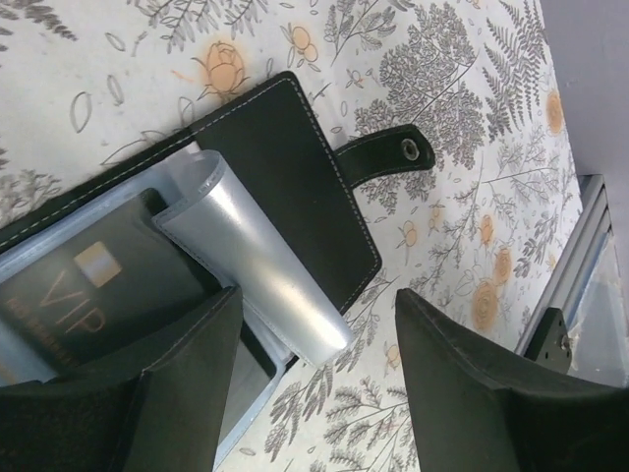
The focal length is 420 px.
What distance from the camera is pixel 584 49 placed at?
42.0 cm

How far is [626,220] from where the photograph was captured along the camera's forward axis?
1.651 feet

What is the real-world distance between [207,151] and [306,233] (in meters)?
0.056

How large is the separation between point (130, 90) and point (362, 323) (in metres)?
0.146

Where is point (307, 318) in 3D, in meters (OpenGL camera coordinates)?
(-0.003, -0.031, -0.158)

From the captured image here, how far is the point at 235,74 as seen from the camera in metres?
0.165

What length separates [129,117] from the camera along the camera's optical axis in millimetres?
139

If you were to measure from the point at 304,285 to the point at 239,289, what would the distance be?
0.025 m

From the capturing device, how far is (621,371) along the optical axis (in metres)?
0.549

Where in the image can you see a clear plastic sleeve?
(252, 256)

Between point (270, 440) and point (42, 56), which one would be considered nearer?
point (42, 56)

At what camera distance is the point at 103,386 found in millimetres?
64

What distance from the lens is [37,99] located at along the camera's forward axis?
12.3cm

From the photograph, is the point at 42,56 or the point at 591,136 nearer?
the point at 42,56

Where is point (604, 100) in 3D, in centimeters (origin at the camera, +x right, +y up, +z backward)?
(31.0, 14.4, -43.9)

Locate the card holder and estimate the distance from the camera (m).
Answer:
(300, 188), 0.178 m

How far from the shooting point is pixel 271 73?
17.7 cm

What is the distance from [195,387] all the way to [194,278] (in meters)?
0.051

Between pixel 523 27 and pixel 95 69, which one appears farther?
pixel 523 27
